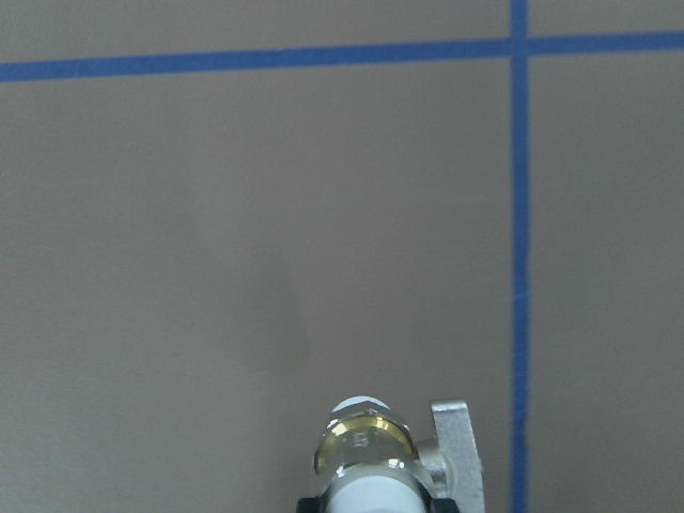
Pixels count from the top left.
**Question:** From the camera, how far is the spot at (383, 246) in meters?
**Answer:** 0.285 m

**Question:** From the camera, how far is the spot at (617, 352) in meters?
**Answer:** 0.294 m

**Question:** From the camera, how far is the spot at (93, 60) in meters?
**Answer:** 0.272 m

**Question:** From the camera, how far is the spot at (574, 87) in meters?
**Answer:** 0.279 m

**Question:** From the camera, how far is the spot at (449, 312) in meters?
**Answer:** 0.289 m

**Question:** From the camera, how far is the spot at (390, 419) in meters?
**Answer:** 0.188 m

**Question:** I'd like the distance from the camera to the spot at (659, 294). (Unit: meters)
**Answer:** 0.292 m

